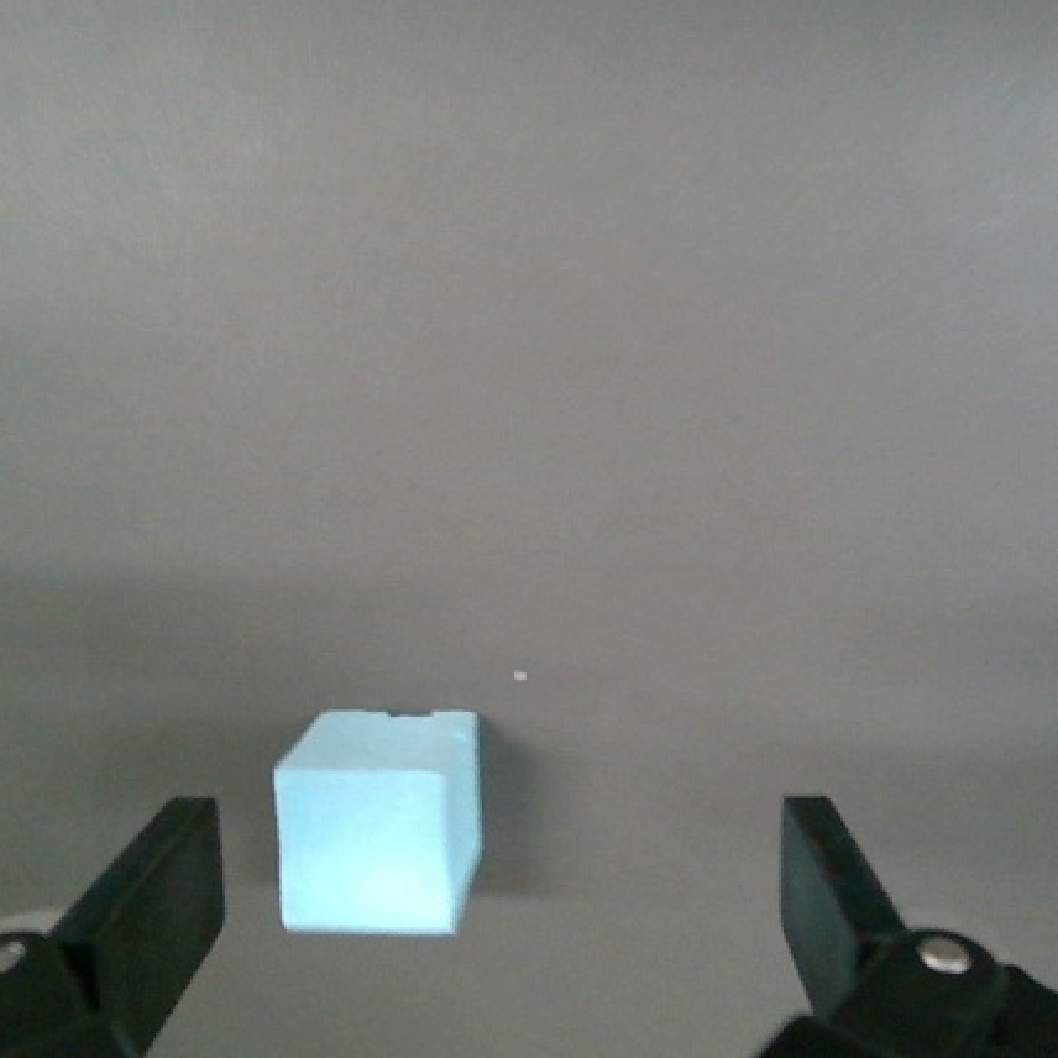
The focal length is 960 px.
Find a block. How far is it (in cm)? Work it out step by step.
Position in the image: (376, 787)
Edge pixels: (378, 713), (378, 933)
Size in the image = 933 - 713 = 220 px
Physical size ~ 7.8 cm
Distance = focal length * physical size / size in the image = 960 * 7.8 / 220 = 34.0 cm
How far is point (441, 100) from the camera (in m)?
0.345
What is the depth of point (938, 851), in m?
0.374
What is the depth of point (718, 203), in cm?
34.4
